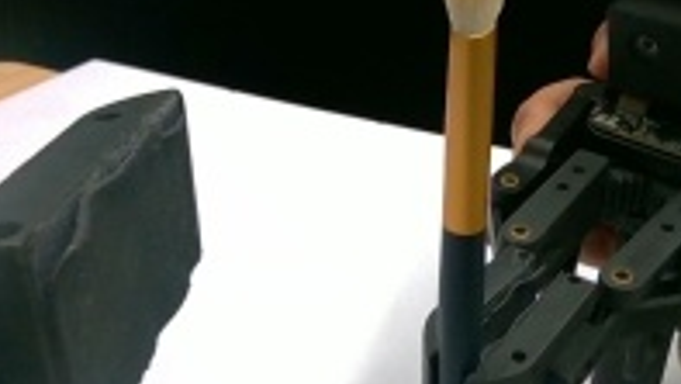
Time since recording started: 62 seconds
From the camera, how far is point (198,64)? (Unit: mm) Digits only.
1290
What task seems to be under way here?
Gripping a slender handled tool
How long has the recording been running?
62 seconds
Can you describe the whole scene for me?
A slender tool with a gold and dark handle stands upright by a jointed black gripper on the right, with part of a hand visible behind it. A dark, rough-edged block-like piece is on the left. Behind them are a bright white surface and a black background.
Compared with the brush at (468,181), is point (60,351) closer to the camera?
yep
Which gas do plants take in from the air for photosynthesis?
Plants take in carbon dioxide for photosynthesis.
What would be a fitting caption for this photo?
A dark mechanical gripper holds an upright stick-like tool above a white surface.
